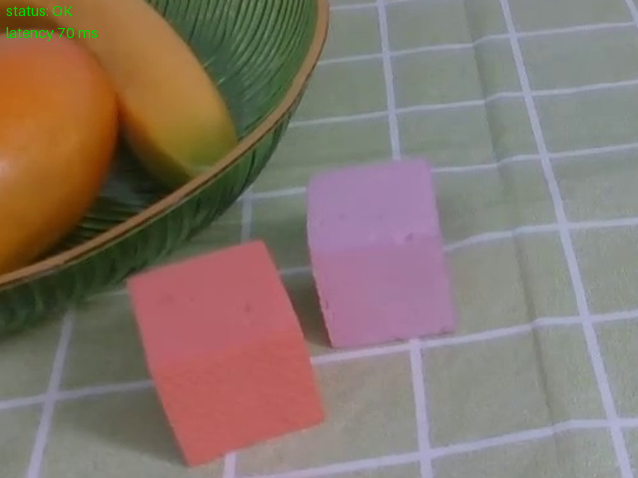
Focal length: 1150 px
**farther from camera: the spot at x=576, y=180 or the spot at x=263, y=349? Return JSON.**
{"value": "spot at x=576, y=180"}

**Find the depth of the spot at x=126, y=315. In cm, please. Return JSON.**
{"value_cm": 34.3}

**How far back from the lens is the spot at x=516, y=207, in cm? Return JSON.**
{"value_cm": 35.3}

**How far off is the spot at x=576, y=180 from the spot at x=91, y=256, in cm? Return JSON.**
{"value_cm": 14.6}

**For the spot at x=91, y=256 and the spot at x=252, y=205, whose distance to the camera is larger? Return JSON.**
{"value": "spot at x=252, y=205"}

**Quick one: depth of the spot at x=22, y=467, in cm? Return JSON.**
{"value_cm": 30.5}

